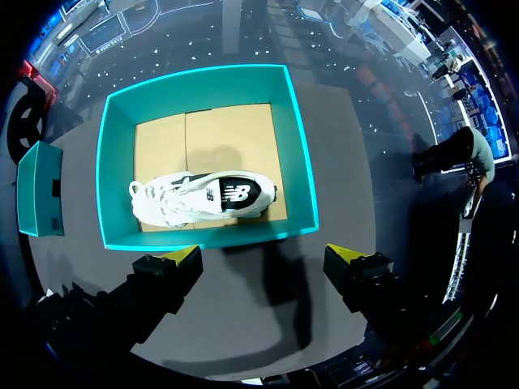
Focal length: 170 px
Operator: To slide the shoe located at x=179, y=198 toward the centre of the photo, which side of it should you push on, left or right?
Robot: left
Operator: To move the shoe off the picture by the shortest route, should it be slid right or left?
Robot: left
